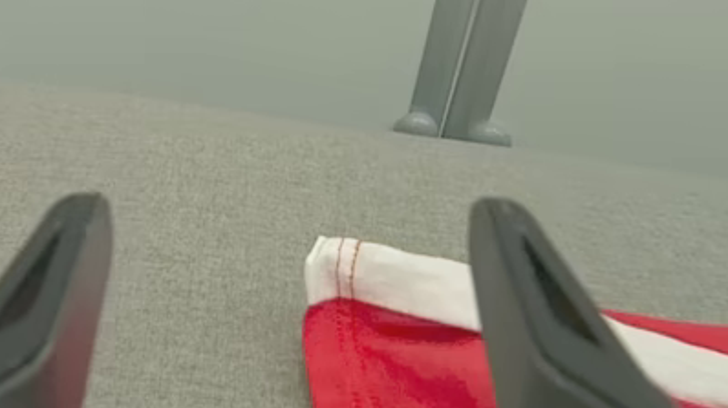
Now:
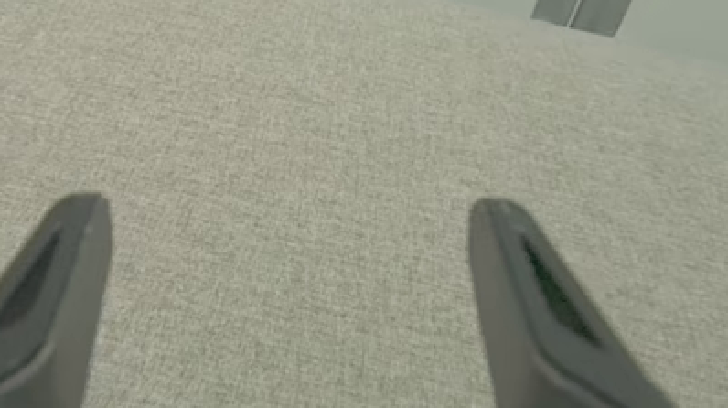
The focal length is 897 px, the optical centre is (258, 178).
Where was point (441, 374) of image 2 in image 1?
out of view
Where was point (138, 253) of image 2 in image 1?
out of view
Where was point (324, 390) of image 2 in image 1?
out of view
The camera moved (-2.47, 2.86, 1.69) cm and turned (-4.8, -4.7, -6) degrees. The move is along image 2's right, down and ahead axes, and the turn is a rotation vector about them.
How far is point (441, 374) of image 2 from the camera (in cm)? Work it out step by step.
Same point in image 1: out of view, so can't triangulate
Depth by eye: about 23.1 cm
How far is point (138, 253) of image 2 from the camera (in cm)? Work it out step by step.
Same point in image 1: out of view, so can't triangulate
Depth by eye: about 25.0 cm
